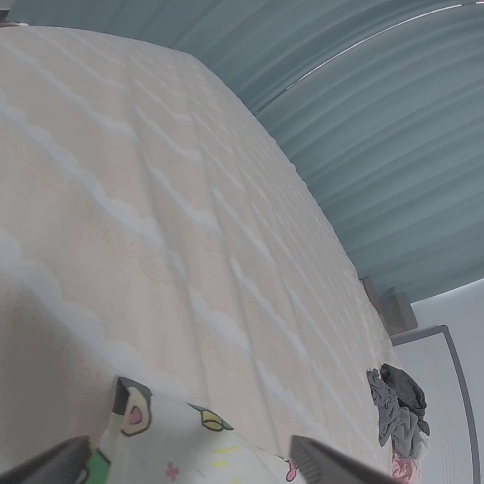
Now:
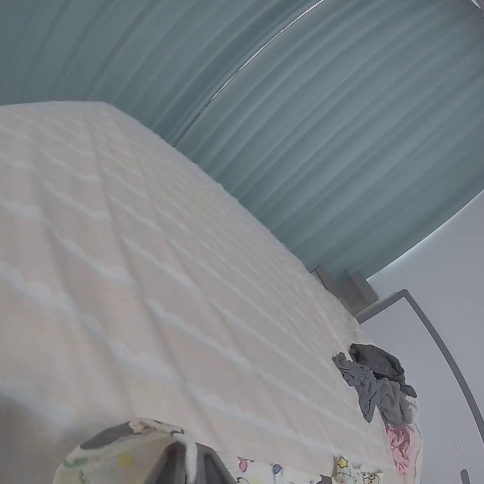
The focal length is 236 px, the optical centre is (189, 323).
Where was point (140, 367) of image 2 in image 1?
[216, 327]
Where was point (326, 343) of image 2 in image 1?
[364, 355]
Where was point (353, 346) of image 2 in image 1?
[384, 366]
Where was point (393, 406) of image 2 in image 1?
[406, 438]
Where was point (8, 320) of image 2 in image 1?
[83, 233]
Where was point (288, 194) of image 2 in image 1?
[358, 194]
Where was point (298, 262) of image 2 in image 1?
[352, 266]
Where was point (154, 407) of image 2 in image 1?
[224, 376]
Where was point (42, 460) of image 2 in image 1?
[94, 414]
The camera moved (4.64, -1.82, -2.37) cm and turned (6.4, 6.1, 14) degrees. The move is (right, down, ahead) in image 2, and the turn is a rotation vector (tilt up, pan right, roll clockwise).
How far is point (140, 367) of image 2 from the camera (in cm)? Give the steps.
Same point in image 1: (216, 327)
Lens distortion: small
With the camera's turn undone = (216, 327) rotated by (-6.4, -6.1, -14) degrees = (194, 350)
Parallax in x = 194 − 140 = 54 px
Pixels from centre = 194 − 189 = 5 px
Depth = (focal length × move right − pixels from centre × move ahead) / parallax = (236 × 4.64 − 5 × (-2.37)) / 54 = (1095.04 − (-11.85)) / 54 = 1106.89 / 54 = 20.5 cm
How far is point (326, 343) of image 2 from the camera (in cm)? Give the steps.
Same point in image 1: (364, 355)
Lens distortion: too large to triangulate
Estimated depth ≈ 67.1 cm
